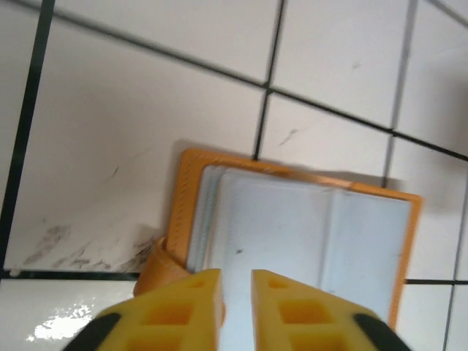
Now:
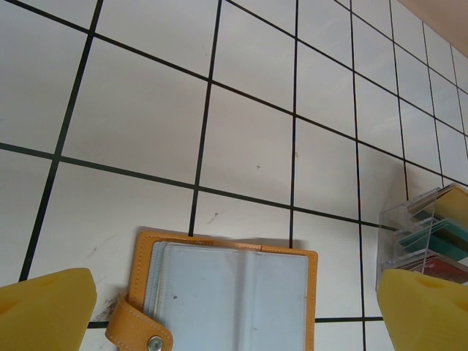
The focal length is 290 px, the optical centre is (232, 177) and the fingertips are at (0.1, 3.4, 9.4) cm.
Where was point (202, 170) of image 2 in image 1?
[278, 60]
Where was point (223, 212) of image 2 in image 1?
[302, 130]
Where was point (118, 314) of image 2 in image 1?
[152, 266]
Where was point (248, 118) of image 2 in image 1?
out of view
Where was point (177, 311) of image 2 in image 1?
[240, 270]
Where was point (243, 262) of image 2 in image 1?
[330, 204]
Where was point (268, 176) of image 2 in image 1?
[367, 83]
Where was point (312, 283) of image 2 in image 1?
[409, 237]
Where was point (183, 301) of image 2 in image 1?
[250, 256]
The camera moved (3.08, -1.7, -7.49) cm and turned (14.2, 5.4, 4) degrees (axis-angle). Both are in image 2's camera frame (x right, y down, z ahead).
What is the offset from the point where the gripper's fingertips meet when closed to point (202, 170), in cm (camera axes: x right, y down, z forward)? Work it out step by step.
Match in image 1: (278, 60)
Lens distortion: small
With the camera's turn undone = (278, 60) rotated by (-14.2, -5.4, -4) degrees = (243, 136)
Parallax in x = 243 - 202 = 41 px
Pixels from centre = 243 - 232 = 11 px
Depth = (focal length * move right - pixels from centre * move ahead) / parallax = (290 * 3.08 - 11 * (-7.49)) / 41 = (893.2 - (-82.39)) / 41 = 975.59 / 41 = 23.8 cm
Right of the camera = (x - centre x) * depth / focal length = (202 - 232) * 23.8 / 290 = -2.5 cm
Down from the camera = (y - centre y) * depth / focal length = (170 - 177) * 23.8 / 290 = -0.6 cm
From the fingertips = (right, down, depth) - fingertips = (-2.5, -0.6, 23.8) - (0.1, 3.4, 9.4) = (-2.6, -4.0, 14.4) cm
Between the fingers? no
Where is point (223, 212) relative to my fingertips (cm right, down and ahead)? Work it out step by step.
Match in image 1: (302, 130)
Lens distortion: small
With the camera's turn undone = (302, 130) rotated by (-14.2, -5.4, -4) degrees = (272, 199)
Parallax in x = 272 - 223 = 49 px
Pixels from centre = 272 - 232 = 40 px
Depth = (focal length * move right - pixels from centre * move ahead) / parallax = (290 * 3.08 - 40 * (-7.49)) / 49 = (893.2 - (-299.6)) / 49 = 1192.8 / 49 = 24.3 cm
Right of the camera = (x - centre x) * depth / focal length = (223 - 232) * 24.3 / 290 = -0.8 cm
Down from the camera = (y - centre y) * depth / focal length = (212 - 177) * 24.3 / 290 = 2.9 cm
From the fingertips = (right, down, depth) - fingertips = (-0.8, 2.9, 24.3) - (0.1, 3.4, 9.4) = (-0.9, -0.5, 14.9) cm
Between the fingers? no
